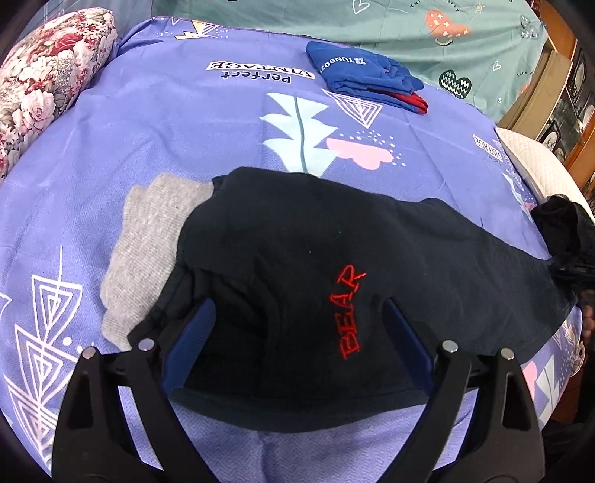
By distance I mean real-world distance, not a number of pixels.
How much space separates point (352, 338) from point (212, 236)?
9.0cm

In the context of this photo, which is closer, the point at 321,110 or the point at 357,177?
the point at 357,177

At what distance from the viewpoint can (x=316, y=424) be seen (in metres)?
0.094

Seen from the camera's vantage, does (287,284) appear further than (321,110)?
No

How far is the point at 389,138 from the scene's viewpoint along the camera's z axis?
28.0 centimetres

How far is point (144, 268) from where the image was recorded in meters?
0.095

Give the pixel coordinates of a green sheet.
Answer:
(409, 22)

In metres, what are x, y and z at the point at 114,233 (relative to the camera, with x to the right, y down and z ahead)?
(-0.136, -0.002, 0.130)

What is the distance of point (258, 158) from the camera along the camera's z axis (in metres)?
0.199

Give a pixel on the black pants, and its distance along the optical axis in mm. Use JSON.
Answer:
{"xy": [297, 242], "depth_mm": 121}

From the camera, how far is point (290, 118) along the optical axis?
0.789ft

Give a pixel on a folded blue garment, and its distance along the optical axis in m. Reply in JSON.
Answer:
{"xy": [364, 70], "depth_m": 0.288}

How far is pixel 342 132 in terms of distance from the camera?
25.6 centimetres

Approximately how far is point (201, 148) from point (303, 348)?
0.614ft

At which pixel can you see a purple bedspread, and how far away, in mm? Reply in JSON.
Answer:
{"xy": [193, 123], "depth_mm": 204}

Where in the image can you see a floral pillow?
(48,74)

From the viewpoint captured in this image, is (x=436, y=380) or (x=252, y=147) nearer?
(x=436, y=380)

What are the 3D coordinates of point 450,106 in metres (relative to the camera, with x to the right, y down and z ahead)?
(0.397, -0.336, 0.424)

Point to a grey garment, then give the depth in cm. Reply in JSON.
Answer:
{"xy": [148, 242], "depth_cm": 10.1}

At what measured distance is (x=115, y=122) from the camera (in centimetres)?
18.4

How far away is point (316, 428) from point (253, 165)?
0.203 meters

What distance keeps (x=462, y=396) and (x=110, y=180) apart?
258mm

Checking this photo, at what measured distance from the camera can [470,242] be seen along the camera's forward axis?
0.544 feet
